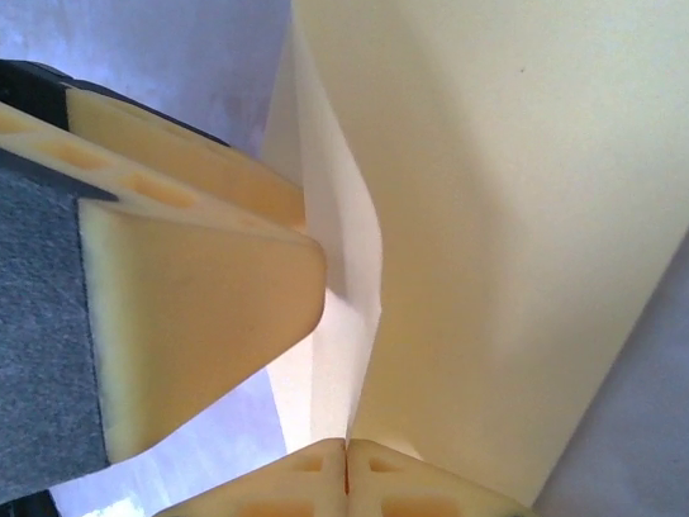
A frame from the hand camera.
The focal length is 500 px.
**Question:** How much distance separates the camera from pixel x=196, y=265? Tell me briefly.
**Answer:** 6.5 cm from the camera.

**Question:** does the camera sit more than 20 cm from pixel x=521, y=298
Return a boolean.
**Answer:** false

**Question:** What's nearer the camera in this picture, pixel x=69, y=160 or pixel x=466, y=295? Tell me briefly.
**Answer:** That's pixel x=69, y=160.

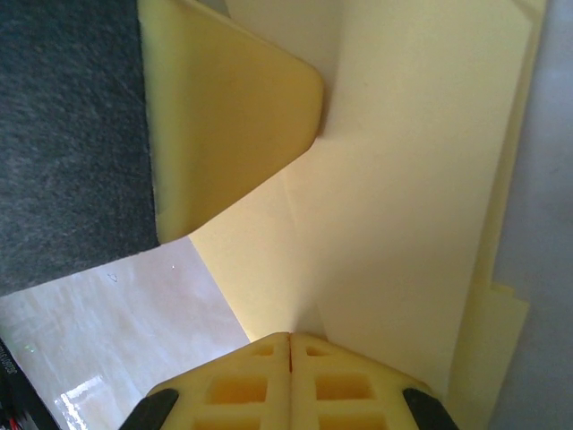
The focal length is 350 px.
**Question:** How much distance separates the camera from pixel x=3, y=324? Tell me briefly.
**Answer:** 30.5 cm from the camera.

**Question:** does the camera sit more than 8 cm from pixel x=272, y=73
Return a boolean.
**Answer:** false

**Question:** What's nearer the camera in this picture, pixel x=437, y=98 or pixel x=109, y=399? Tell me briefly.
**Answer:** That's pixel x=437, y=98.

